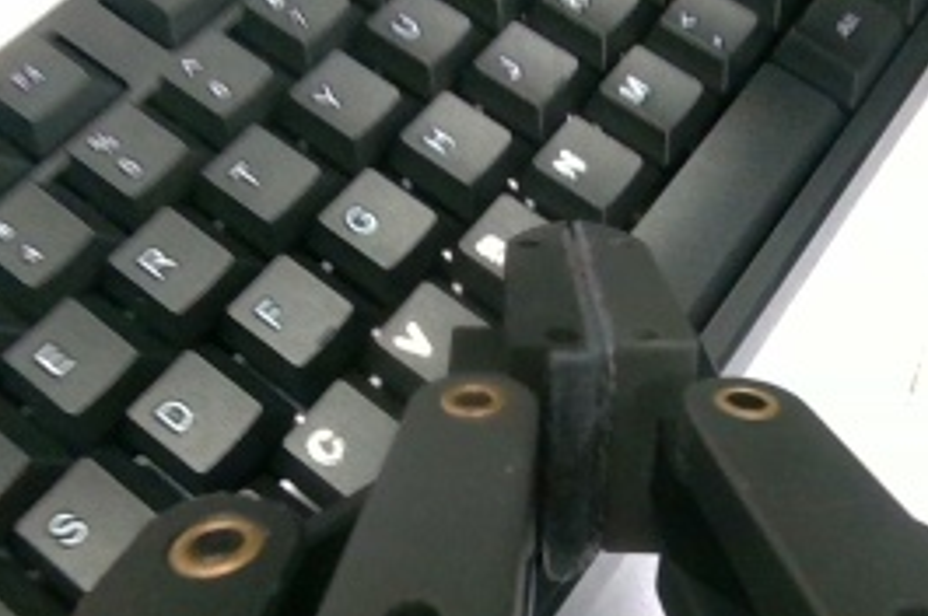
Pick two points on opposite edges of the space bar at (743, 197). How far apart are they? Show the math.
Real size: about 1.6 cm
Edges: (691, 161), (773, 219)
Apparent size = sqrt((773 - 691)^2 + (219 - 161)^2) = 100 px
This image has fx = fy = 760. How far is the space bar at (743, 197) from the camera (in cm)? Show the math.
Depth = focal length * real size / apparent size = 760 * 1.6 / 100 = 12.2 cm
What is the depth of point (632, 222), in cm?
12.2
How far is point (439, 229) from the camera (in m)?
0.115
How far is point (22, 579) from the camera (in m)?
0.096
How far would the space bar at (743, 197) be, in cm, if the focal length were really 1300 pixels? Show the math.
Depth = focal length * real size / apparent size = 1300 * 1.6 / 100 = 20.8 cm
